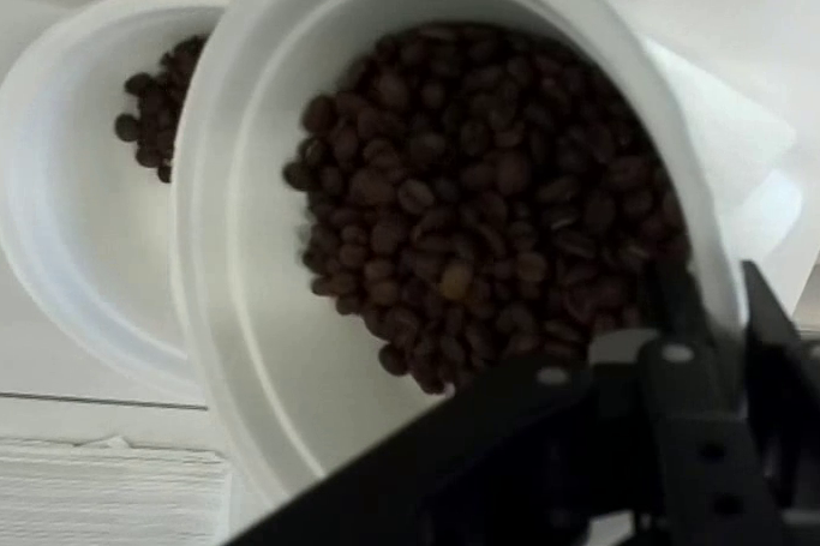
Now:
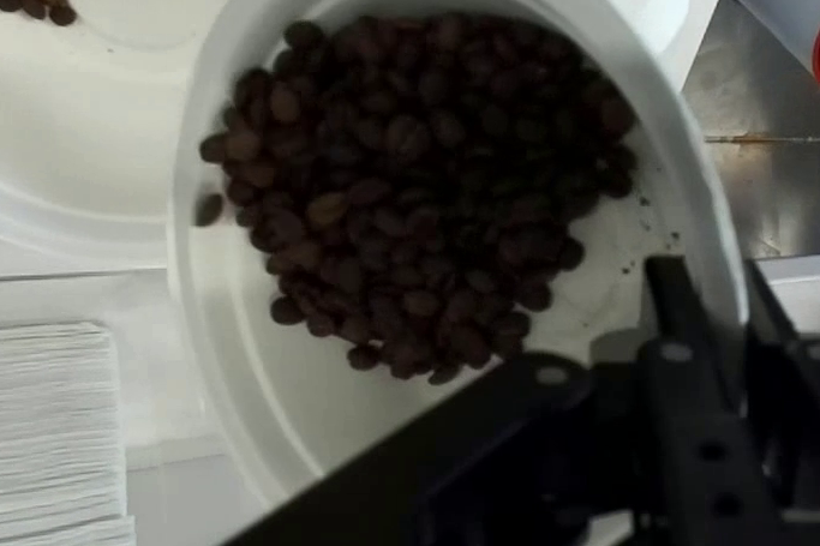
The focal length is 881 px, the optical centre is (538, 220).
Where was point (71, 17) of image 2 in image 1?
hidden
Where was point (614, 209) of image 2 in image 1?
hidden
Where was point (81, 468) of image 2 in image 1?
out of view
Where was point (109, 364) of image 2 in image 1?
[221, 494]
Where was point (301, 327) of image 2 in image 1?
hidden
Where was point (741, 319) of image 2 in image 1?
on the gripper
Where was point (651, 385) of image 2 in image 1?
on the gripper
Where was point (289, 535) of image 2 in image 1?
on the gripper
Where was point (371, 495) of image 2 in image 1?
on the gripper
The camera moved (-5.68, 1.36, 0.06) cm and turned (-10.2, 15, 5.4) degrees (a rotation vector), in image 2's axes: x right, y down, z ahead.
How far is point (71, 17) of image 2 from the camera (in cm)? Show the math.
Same point in image 1: hidden, so can't triangulate
Estimated depth ~ 28.5 cm
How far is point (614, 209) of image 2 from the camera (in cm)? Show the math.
Same point in image 1: hidden, so can't triangulate
Estimated depth ~ 18.9 cm
